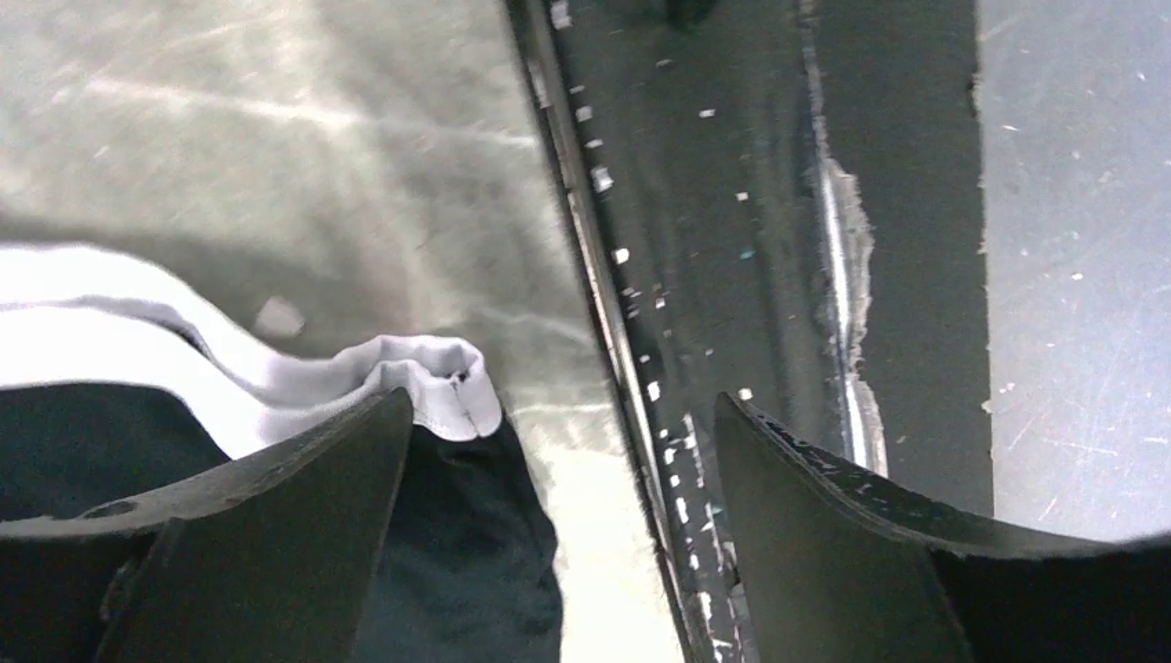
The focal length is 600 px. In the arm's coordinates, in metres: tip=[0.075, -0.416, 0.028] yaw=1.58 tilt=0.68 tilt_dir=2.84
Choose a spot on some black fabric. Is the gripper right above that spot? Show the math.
Black fabric: pixel (104, 441)
Going straight down, the gripper lands at: (548, 385)
Gap right in the picture ≈ -0.105 m
Gap up in the picture ≈ -0.004 m
Picture right, in the arm's axes = (cos(yaw), sin(yaw)) = (cos(1.58), sin(1.58)) = (-0.009, 1.000)
Picture up, in the arm's axes = (-sin(yaw), cos(yaw)) = (-1.000, -0.009)
Move = gap right × picture right + gap up × picture up = -0.105 × (-0.009, 1.000) + (-0.004) × (-1.000, -0.009) = (0.005, -0.105) m
New position = tip + move = (0.075, -0.416) + (0.005, -0.105) = (0.080, -0.521) m
Distance to move = √(0.005² + (-0.105)²) = 0.105 m
Lined up (within 0.02 m)? 0.105 ≥ 0.02, so no
